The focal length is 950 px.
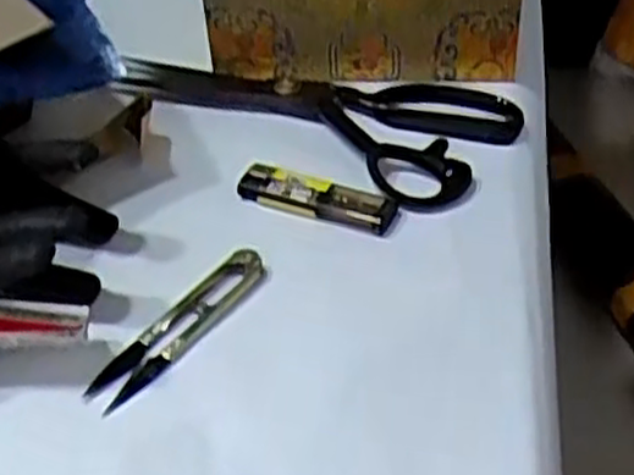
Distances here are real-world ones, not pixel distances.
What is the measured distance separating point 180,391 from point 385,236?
130mm

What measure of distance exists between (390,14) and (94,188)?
0.19m

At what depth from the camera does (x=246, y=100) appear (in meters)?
0.56

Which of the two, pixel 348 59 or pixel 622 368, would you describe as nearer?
pixel 348 59

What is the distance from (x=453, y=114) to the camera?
531 mm

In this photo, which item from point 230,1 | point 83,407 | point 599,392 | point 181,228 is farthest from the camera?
point 599,392

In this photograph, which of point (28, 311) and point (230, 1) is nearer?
point (28, 311)

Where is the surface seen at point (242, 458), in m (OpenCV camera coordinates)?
(-0.030, 0.089, 0.384)

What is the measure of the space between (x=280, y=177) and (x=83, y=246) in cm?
10.3

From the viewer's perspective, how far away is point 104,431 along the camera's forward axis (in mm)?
389

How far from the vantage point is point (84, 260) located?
47.2 cm

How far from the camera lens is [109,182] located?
19.78 inches

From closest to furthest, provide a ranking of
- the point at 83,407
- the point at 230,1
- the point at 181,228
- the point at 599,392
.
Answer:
the point at 83,407, the point at 181,228, the point at 230,1, the point at 599,392

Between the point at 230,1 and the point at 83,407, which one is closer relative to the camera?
the point at 83,407

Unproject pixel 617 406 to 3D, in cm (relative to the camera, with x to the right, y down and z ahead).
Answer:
(38.9, 21.8, 121.4)

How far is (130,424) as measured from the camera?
390 millimetres

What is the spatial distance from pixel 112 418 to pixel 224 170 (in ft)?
0.57

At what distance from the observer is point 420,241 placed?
468 millimetres

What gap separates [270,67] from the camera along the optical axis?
56.6cm

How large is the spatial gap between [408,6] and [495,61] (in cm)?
6.2

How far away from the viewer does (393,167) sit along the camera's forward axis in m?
0.51

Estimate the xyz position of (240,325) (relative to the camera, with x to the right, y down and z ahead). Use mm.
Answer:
(-34, 39, 428)

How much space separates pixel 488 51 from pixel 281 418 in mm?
272
